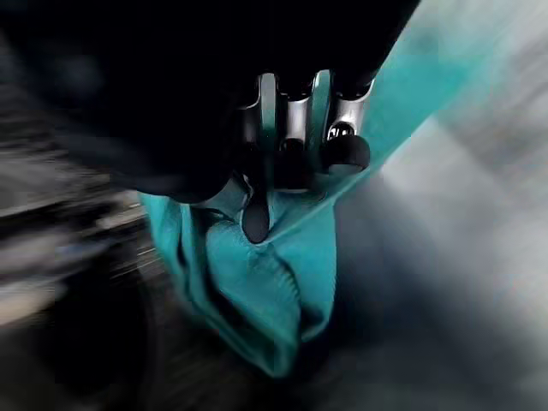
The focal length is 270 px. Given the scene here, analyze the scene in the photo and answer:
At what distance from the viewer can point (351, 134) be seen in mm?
105

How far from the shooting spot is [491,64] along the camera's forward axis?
0.163 m

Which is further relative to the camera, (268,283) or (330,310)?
(330,310)

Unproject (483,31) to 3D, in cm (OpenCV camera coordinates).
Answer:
(14.0, -11.7, 16.7)

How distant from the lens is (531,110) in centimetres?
14.9

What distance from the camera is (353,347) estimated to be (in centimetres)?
12.4

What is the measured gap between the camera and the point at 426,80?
0.539 feet

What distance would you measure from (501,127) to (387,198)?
76 mm

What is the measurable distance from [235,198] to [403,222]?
101 millimetres

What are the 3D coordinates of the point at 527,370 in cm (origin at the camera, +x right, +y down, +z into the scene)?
(10.7, 6.1, 10.6)

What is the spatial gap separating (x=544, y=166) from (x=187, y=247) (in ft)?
0.596

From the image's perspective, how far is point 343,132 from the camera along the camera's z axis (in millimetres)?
106

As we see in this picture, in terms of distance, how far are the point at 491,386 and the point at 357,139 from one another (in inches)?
4.44

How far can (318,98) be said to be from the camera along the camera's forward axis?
12.5 centimetres

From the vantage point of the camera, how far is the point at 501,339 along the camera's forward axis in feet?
0.369

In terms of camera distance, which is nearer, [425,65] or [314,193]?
[314,193]

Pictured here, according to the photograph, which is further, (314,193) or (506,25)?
(506,25)

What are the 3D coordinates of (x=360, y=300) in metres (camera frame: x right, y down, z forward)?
(0.051, 0.041, 0.136)

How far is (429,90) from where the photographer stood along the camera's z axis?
163mm

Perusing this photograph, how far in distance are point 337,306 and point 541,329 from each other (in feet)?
0.272

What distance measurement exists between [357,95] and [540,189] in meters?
0.118
